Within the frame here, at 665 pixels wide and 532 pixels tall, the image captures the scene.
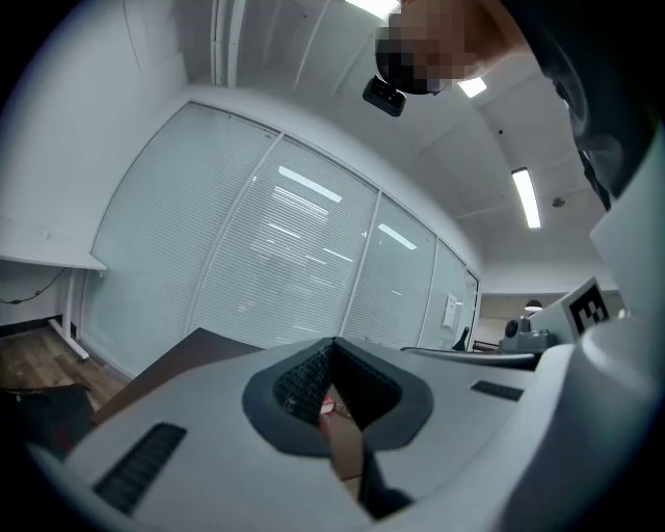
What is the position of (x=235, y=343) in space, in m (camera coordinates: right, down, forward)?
(-0.583, 0.486, 0.798)

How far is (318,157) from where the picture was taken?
4.081ft

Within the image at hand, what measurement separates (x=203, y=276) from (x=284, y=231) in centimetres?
62.8

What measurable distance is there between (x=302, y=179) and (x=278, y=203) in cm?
29.7

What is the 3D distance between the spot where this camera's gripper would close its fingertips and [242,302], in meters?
1.03

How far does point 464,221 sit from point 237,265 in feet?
11.66

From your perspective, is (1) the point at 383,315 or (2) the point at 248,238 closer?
(2) the point at 248,238

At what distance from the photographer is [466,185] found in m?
2.06

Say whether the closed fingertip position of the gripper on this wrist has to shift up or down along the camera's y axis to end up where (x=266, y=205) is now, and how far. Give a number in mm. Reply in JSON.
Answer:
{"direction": "up", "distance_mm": 469}

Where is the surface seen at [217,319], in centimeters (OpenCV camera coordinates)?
(-73.9, 36.6, 85.0)

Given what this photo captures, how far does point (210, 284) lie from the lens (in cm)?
85.5

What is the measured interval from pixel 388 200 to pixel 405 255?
0.61 meters

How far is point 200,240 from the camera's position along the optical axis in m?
0.85

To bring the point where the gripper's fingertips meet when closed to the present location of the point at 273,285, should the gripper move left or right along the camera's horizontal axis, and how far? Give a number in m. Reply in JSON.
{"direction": "left", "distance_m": 0.404}

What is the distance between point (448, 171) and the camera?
2026mm

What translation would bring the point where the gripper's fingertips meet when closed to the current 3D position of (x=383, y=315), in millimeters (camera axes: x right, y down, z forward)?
(478, 439, 1282)

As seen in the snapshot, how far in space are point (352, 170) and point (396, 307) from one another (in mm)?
1392

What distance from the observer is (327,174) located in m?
1.27

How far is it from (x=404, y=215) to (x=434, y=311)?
127.2 centimetres

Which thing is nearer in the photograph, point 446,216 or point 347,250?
point 347,250

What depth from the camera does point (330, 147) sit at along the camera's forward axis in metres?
1.30

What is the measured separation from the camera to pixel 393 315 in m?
1.44

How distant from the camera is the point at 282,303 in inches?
40.74

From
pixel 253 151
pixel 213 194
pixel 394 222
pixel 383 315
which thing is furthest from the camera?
pixel 394 222

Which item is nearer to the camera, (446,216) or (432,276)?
(432,276)

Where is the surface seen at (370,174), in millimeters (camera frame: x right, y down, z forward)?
(397, -925, 1477)

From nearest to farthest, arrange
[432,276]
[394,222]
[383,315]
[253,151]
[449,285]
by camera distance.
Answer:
[253,151], [383,315], [394,222], [432,276], [449,285]
